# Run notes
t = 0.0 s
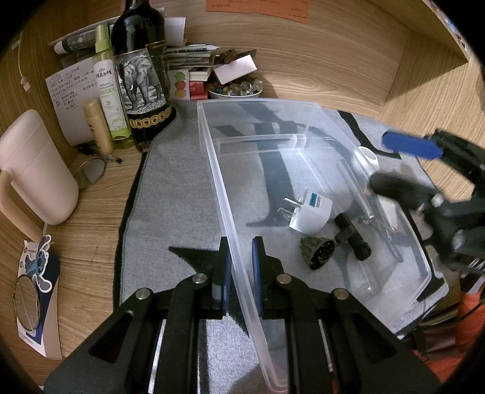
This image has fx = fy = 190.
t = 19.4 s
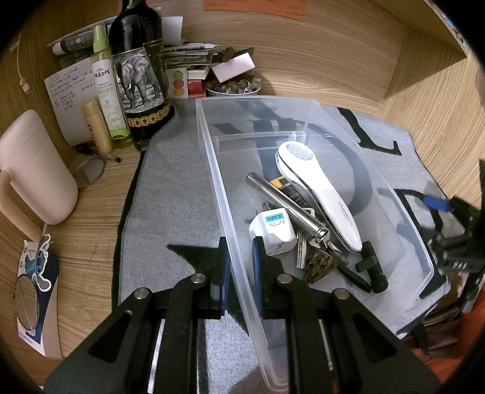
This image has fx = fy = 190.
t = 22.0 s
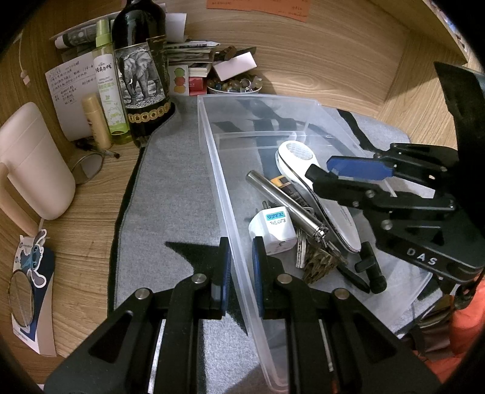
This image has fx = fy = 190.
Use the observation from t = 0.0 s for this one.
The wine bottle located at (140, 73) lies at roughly 0.156 m from the camera.
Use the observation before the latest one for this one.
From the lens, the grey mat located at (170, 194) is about 0.200 m away.
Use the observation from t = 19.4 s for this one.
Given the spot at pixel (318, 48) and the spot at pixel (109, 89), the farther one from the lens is the spot at pixel (318, 48).
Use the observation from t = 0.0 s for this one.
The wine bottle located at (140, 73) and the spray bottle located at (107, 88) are 0.074 m apart.
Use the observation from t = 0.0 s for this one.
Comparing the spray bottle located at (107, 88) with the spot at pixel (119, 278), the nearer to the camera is the spot at pixel (119, 278).
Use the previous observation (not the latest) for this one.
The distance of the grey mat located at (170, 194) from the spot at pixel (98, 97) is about 0.198 m.
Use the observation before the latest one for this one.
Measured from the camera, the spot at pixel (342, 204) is 0.176 m away.
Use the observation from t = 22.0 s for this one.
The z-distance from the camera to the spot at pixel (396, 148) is 0.120 m.
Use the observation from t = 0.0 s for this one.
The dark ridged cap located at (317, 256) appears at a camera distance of 0.156 m.
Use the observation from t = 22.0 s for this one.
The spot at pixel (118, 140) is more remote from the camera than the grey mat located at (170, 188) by 0.051 m.
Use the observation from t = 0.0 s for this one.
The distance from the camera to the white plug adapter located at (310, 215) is 0.162 m.
